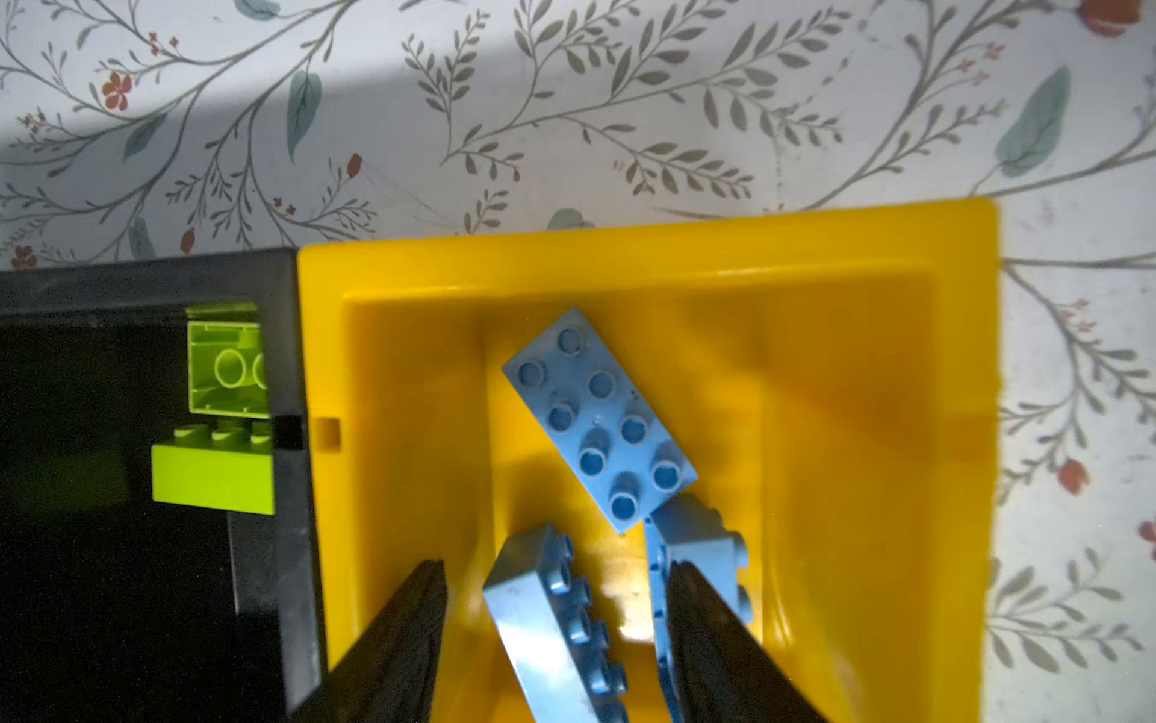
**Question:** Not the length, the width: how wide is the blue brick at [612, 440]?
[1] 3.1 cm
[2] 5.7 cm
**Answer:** 1

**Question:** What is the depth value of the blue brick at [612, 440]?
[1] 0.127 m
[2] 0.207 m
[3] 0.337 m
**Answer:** 1

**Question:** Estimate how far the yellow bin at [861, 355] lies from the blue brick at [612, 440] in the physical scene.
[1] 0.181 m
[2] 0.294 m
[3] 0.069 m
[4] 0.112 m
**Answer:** 3

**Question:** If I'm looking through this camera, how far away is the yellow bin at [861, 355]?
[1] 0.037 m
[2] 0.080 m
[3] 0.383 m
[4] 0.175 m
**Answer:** 2

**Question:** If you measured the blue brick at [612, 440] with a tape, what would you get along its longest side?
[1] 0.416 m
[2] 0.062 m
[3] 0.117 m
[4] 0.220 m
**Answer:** 2

